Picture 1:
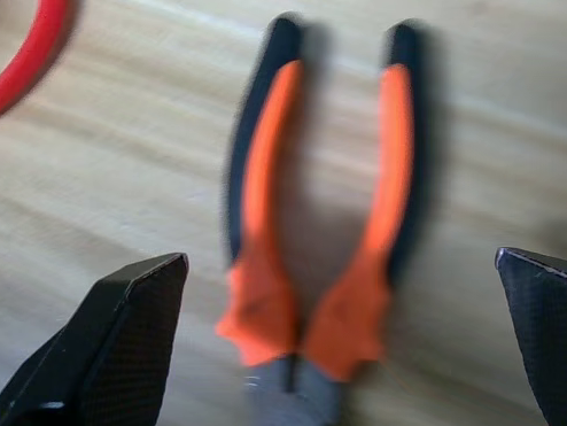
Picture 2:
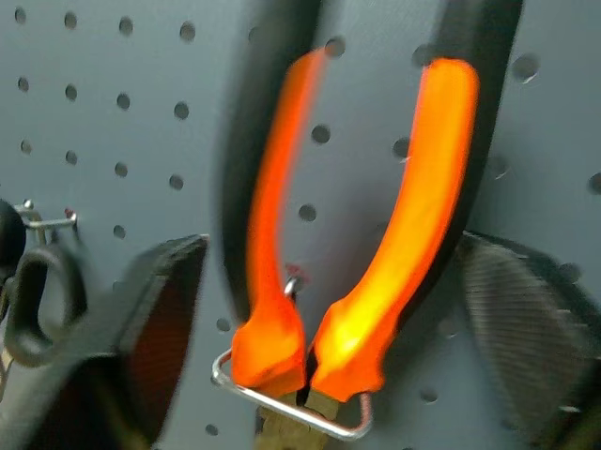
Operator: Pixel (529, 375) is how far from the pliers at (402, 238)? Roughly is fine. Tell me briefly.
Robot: Somewhere around 4 cm.
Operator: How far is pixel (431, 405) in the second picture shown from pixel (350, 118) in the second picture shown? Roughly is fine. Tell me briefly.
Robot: roughly 10 cm
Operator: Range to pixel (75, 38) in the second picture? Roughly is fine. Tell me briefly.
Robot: 14 cm.
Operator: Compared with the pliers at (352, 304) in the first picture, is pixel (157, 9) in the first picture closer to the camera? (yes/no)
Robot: no
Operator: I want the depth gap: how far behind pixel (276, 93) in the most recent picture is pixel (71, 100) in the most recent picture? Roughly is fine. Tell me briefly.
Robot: Something like 8 cm.
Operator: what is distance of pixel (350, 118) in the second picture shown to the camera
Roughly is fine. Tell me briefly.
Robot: Pixel (350, 118) in the second picture shown sits about 11 cm away.
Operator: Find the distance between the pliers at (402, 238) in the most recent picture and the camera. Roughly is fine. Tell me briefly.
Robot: I'd say 8 cm.
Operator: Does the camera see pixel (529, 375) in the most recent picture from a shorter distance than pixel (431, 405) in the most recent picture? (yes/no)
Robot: yes
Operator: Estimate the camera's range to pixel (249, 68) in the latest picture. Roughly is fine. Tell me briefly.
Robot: Its depth is about 6 cm.
